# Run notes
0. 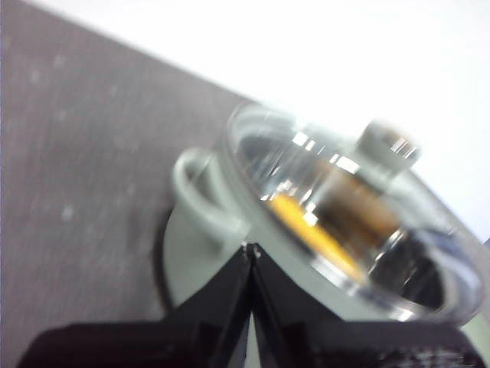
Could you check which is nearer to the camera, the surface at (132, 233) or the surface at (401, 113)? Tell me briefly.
Should be the surface at (132, 233).
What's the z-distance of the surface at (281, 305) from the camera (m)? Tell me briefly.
It's about 0.085 m away.
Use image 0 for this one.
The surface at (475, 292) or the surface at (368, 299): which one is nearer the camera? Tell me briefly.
It's the surface at (368, 299).
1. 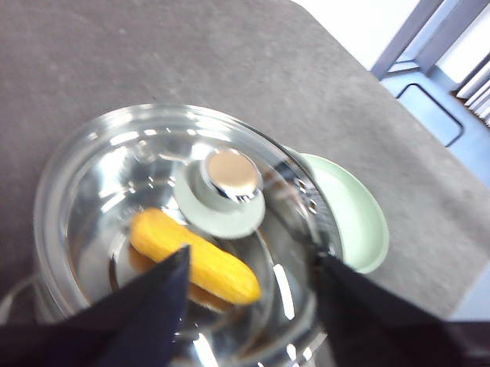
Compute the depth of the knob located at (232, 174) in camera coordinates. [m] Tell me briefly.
Around 0.244 m.
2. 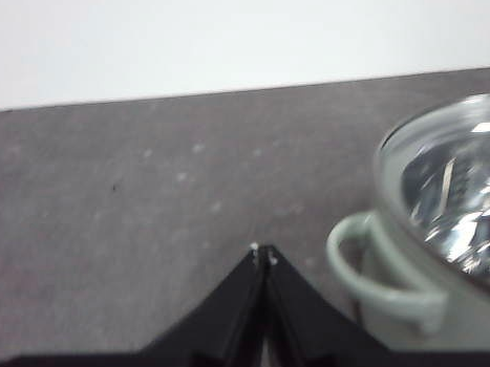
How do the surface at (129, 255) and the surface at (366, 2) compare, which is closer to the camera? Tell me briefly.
The surface at (129, 255).
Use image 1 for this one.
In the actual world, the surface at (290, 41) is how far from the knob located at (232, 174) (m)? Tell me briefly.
It's about 0.707 m.
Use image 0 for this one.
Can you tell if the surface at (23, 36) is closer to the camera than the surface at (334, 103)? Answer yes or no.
yes
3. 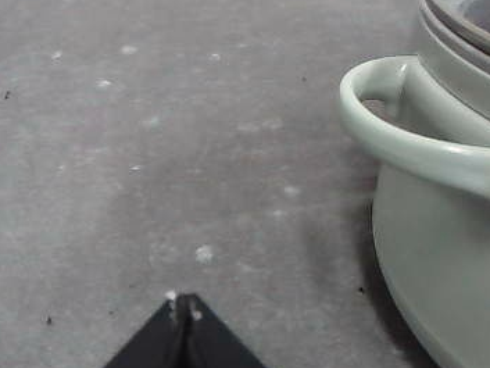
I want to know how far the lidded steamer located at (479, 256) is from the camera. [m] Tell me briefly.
Looks like 0.204 m.
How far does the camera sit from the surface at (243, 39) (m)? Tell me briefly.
The camera is 0.585 m from the surface at (243, 39).
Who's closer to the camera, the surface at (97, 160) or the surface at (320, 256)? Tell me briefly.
I'd say the surface at (320, 256).
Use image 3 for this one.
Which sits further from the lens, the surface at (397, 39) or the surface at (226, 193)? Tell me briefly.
The more distant is the surface at (397, 39).
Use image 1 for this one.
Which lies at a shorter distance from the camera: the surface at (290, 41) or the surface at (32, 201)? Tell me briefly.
Pretty sure it's the surface at (32, 201).
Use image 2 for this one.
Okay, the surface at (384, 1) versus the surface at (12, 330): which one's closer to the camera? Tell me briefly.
The surface at (12, 330), it seems.
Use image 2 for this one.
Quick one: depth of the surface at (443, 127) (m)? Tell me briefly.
Maybe 0.343 m.
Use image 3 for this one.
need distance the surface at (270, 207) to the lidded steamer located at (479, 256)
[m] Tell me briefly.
It comes to 0.172 m.
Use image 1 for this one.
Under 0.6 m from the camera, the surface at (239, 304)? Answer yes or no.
yes
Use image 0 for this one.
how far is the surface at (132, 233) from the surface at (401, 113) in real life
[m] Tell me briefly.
roughly 0.893 m
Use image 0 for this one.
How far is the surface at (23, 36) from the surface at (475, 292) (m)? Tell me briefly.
approx 0.647 m
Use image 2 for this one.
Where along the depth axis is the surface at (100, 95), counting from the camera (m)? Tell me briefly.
Roughly 0.792 m from the viewpoint.
